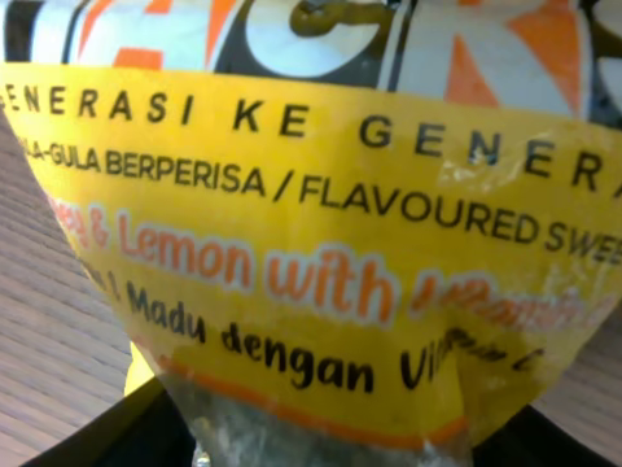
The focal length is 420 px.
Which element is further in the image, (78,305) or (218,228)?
(78,305)

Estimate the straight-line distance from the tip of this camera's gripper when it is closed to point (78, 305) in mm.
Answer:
63

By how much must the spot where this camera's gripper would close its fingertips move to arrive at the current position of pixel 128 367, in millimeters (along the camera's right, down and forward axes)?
(-49, 1, 15)

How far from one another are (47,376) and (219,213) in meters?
0.093

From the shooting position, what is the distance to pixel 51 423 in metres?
0.121

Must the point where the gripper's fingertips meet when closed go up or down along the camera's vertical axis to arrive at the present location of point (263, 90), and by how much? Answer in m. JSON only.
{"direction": "up", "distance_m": 0.053}

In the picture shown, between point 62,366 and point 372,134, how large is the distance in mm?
107

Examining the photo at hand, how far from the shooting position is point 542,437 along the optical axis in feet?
0.194

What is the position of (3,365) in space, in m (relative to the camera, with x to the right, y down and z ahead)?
(-0.084, 0.036, 0.116)

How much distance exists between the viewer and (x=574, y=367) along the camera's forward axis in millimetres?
92

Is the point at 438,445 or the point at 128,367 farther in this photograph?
the point at 128,367

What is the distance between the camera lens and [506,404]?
0.065 meters

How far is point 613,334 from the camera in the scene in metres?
0.088

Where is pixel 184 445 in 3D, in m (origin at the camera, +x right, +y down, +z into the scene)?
(-0.023, 0.039, 0.078)

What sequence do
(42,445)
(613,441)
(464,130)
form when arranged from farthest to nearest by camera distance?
(42,445) → (613,441) → (464,130)

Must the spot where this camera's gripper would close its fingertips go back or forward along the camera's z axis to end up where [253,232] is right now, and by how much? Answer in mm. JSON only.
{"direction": "back", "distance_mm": 39}

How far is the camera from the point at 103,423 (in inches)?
2.59

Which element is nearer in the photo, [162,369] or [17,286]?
[162,369]

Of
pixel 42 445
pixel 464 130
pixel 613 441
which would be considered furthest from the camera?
pixel 42 445

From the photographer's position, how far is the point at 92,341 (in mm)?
109

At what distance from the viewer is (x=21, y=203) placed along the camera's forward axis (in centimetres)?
9.9

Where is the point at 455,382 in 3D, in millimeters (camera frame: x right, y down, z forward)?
(22, 22, 62)

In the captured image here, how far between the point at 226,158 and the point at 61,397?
101 mm

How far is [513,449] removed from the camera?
59mm

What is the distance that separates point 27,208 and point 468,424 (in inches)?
4.07
